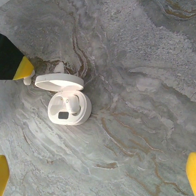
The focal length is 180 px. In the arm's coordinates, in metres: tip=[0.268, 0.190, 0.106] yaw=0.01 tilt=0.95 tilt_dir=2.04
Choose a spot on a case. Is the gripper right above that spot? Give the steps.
Case: at (69, 108)
Spot straight below the gripper: (150, 162)
Gap right in the image ~ -0.074 m
Gap up in the image ~ 0.058 m
Image right, in the arm's axes = (cos(yaw), sin(yaw)) = (cos(0.01), sin(0.01)) = (1.000, 0.010)
Image up, in the arm's axes = (-sin(yaw), cos(yaw)) = (-0.010, 1.000)
Move = gap right * image right + gap up * image up = -0.074 * (1.000, 0.010) + 0.058 * (-0.010, 1.000) = (-0.075, 0.057) m
Goal = tip + move = (0.268, 0.190) + (-0.075, 0.057) = (0.193, 0.247) m
Distance to move = sqrt((-0.075)**2 + 0.057**2) = 0.094 m
Lined up (within 0.02 m)? 0.094 >= 0.02, so no
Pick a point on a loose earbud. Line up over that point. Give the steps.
Loose earbud: at (28, 81)
Spot straight below the gripper: (150, 162)
Gap right in the image ~ -0.177 m
Gap up in the image ~ 0.126 m
Image right, in the arm's axes = (cos(yaw), sin(yaw)) = (cos(0.01), sin(0.01)) = (1.000, 0.010)
Image up, in the arm's axes = (-sin(yaw), cos(yaw)) = (-0.010, 1.000)
Move = gap right * image right + gap up * image up = -0.177 * (1.000, 0.010) + 0.126 * (-0.010, 1.000) = (-0.178, 0.124) m
Goal = tip + move = (0.268, 0.190) + (-0.178, 0.124) = (0.090, 0.314) m
Distance to move = sqrt((-0.178)**2 + 0.124**2) = 0.217 m
Lined up before moving (within 0.02 m)? 0.217 >= 0.02, so no
